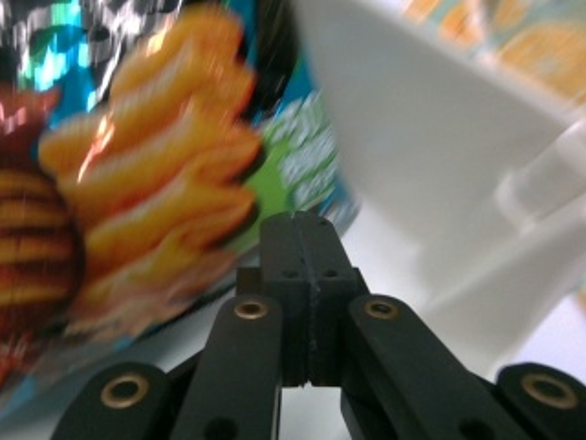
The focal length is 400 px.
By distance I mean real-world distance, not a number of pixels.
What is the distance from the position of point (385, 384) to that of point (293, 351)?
0.087 feet

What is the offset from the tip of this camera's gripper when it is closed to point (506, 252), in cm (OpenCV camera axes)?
(6.6, 0.3, 1.6)

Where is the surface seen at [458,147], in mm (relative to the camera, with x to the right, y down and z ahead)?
(57, -25, 143)

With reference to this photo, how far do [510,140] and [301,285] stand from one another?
0.299 ft

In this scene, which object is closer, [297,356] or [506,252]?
[297,356]

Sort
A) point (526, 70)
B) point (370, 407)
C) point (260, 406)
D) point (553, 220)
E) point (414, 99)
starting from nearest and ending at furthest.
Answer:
point (260, 406), point (370, 407), point (553, 220), point (414, 99), point (526, 70)

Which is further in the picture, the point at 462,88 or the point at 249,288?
the point at 462,88

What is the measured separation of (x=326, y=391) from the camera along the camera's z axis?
145 mm

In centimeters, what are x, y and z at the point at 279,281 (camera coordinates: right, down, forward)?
(-0.3, 1.2, 8.0)

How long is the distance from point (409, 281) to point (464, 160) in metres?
0.055

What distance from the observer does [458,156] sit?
0.145 meters

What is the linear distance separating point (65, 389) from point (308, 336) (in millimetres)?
92

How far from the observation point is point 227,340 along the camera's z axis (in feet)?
0.208

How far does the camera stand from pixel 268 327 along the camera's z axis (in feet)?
0.220

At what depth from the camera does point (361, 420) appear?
0.236ft

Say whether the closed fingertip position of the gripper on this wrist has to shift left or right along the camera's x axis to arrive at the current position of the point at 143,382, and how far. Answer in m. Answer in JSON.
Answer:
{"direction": "left", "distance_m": 0.021}

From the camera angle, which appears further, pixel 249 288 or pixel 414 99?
pixel 414 99

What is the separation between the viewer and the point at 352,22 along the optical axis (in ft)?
0.471

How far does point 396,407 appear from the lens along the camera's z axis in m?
0.056

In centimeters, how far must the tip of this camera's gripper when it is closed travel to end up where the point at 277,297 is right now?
3.4

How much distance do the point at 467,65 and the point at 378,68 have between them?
0.102 ft

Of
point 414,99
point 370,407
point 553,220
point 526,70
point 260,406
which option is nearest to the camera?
point 260,406

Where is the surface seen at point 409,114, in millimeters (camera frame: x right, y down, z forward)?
(42, -38, 148)

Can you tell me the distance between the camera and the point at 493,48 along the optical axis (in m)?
0.222

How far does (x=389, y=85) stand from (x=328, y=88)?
0.028m

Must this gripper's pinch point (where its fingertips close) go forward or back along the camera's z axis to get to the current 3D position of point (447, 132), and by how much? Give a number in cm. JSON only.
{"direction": "forward", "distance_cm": 3.0}

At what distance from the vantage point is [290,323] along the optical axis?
8.1cm
